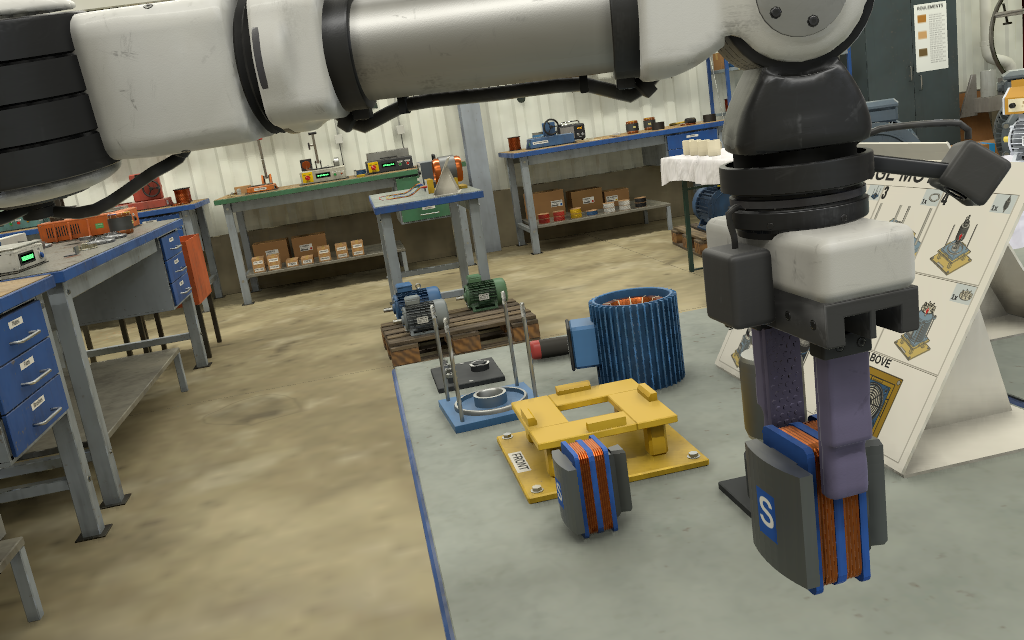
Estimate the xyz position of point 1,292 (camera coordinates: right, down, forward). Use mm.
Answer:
(-1507, -81, 2588)

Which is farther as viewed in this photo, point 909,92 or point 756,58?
point 909,92

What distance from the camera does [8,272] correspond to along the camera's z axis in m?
3.141

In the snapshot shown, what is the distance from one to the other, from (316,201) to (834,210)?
316.05 inches

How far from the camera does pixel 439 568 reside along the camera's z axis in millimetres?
768

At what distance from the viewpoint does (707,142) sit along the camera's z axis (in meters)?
5.361

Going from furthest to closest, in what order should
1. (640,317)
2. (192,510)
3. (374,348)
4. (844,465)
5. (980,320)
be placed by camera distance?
(374,348), (192,510), (640,317), (980,320), (844,465)

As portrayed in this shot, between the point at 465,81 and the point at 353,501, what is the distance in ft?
8.926

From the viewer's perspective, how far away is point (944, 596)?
61.8 cm

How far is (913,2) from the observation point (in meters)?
8.280

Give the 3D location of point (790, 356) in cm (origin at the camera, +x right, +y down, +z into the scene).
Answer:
(14.7, 1.9, 46.3)

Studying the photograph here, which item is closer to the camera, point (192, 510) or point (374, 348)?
point (192, 510)

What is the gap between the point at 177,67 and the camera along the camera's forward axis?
15.23 inches

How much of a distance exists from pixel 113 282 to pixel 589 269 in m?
3.351

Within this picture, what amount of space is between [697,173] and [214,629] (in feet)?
13.011

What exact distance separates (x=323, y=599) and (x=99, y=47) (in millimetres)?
2184

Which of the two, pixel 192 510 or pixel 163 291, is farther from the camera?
pixel 163 291

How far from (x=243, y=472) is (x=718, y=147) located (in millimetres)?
3427

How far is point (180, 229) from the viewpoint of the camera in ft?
23.484

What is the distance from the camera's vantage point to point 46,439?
338.3 cm

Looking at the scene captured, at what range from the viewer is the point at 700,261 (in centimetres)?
628.4

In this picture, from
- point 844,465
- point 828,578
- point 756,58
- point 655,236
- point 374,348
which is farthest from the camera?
point 655,236

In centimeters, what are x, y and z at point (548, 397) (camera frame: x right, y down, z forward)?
(4.2, 9.0, 101.5)
